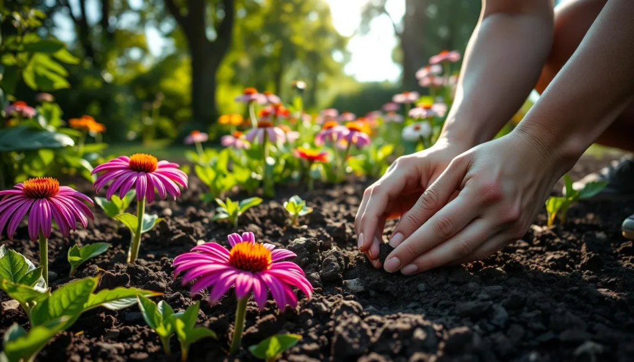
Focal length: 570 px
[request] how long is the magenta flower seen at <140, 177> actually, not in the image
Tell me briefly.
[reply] About 9.0 centimeters.
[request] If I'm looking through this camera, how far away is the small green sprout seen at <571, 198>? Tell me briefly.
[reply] That's 71.3 centimeters.
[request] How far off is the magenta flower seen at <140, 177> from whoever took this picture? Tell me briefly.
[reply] Approximately 53.4 centimeters.
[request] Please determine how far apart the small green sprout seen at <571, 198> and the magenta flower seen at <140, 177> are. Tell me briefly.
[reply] Roughly 51.7 centimeters.
